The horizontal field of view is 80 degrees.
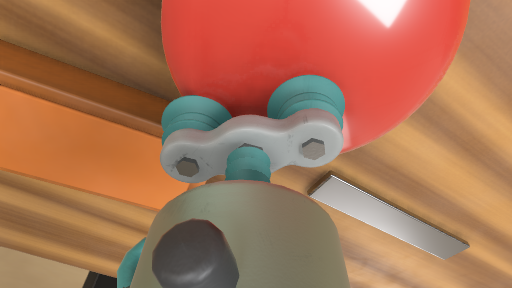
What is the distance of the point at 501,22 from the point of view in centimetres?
16.5

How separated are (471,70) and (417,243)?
0.577 feet

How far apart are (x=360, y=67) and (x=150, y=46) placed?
119mm

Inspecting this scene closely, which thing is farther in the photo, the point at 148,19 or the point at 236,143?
the point at 148,19

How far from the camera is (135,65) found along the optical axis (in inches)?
7.13

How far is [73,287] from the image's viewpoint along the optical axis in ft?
6.593

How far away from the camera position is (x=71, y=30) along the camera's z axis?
168mm

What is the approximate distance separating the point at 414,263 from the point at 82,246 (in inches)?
13.60

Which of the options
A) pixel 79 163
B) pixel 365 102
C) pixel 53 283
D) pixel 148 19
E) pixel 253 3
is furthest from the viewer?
pixel 53 283

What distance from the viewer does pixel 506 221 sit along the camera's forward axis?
0.912ft

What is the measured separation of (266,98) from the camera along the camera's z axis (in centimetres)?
12.6

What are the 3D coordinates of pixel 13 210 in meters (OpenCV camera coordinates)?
(-0.214, 0.059, 0.268)

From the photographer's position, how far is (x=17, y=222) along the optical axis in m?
0.279

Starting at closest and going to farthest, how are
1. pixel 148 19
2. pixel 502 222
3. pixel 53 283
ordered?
pixel 148 19
pixel 502 222
pixel 53 283

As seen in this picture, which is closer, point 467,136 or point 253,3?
point 253,3

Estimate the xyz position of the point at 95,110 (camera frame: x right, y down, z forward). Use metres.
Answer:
(-0.089, -0.019, 0.168)

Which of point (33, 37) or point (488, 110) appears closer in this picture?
point (33, 37)

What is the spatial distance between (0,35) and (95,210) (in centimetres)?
15.5

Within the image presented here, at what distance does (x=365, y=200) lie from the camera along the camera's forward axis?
0.815ft

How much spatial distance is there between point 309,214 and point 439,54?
8.8 cm

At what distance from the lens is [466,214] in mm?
271

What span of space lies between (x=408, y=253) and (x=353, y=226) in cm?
8.1

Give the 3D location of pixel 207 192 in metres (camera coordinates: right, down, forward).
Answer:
(-0.011, 0.011, 0.067)
